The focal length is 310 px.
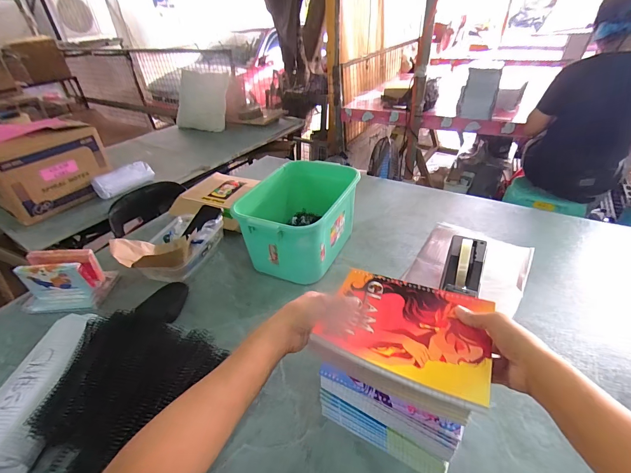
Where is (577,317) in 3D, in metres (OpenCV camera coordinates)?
(0.551, 0.170, 0.654)

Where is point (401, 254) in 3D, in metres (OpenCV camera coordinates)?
(0.240, 0.049, 0.870)

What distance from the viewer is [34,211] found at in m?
1.512

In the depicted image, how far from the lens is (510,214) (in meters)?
0.989

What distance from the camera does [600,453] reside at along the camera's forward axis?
0.235 metres

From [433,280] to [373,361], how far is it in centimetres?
47.0

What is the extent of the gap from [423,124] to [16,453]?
2.250 metres

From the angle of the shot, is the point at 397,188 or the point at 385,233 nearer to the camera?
the point at 385,233

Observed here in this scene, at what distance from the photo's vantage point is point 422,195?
117.3 centimetres

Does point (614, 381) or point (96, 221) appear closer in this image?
point (614, 381)

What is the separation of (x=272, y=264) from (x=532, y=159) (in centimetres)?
147.2

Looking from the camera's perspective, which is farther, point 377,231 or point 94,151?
point 94,151

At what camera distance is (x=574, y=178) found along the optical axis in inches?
57.28

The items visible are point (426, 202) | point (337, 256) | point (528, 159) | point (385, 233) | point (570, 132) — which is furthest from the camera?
point (528, 159)

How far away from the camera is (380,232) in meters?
0.965

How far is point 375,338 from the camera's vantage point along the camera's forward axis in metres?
0.381

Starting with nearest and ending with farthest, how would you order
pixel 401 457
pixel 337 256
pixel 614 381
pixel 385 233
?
pixel 401 457 → pixel 614 381 → pixel 337 256 → pixel 385 233

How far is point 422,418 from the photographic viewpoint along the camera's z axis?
408 millimetres

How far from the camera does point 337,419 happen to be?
0.513 m

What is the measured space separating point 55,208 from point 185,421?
1.773 m

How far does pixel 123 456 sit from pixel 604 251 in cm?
111.0

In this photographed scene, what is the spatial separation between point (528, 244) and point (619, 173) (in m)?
0.919

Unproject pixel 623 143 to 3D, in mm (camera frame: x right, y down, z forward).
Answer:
(1294, -390, 1309)
